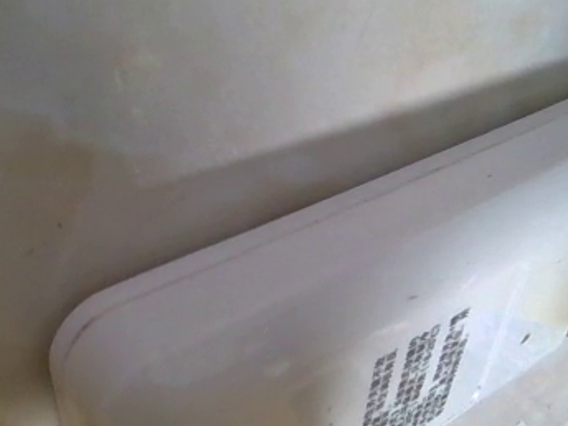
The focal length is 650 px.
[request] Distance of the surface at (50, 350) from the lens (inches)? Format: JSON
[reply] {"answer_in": 2.8}
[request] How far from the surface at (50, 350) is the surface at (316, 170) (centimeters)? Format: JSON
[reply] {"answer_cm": 4.2}
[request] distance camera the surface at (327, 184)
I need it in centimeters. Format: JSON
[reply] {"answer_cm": 9.2}
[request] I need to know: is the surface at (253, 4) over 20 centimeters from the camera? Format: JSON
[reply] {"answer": false}
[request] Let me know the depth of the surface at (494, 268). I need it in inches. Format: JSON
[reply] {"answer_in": 3.8}
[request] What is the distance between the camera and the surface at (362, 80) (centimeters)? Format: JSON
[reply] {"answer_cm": 8.7}
